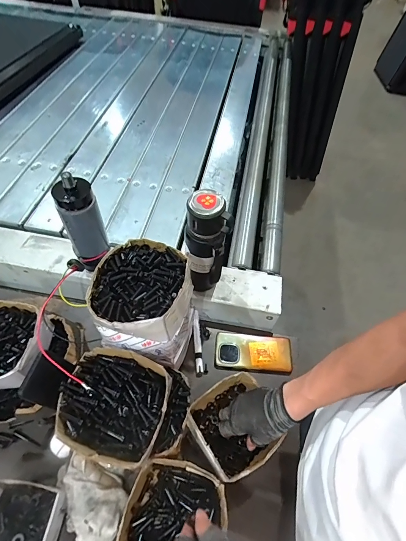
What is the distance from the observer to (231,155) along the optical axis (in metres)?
1.017

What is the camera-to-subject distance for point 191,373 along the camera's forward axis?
0.641 meters

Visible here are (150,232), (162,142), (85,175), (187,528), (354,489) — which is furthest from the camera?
(162,142)

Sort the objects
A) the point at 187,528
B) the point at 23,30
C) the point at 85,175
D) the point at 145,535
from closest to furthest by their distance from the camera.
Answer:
1. the point at 187,528
2. the point at 145,535
3. the point at 85,175
4. the point at 23,30

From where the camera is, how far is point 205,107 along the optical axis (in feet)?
3.553

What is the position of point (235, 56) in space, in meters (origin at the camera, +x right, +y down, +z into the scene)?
(0.144, -0.940, 1.333)

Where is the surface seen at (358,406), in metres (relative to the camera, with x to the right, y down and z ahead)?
(0.217, 0.191, 0.425)

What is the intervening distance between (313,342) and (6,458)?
1.217 m

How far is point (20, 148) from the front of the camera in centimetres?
92.3

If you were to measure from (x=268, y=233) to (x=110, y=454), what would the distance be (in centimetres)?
57.9

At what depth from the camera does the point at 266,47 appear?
151.4 centimetres

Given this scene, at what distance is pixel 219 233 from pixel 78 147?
680 mm

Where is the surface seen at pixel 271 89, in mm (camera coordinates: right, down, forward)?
(264, -692, 1163)

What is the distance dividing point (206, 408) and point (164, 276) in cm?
29.8

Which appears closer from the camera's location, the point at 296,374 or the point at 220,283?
the point at 220,283

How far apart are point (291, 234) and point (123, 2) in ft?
4.840

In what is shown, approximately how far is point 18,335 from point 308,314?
1283 mm

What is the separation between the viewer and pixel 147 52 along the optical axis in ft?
4.365

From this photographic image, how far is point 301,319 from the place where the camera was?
1474mm

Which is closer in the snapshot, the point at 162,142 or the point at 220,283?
the point at 220,283

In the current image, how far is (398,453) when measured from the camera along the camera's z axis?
0.320 m

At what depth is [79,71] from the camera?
123.7 centimetres

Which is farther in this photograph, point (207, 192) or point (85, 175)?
point (85, 175)
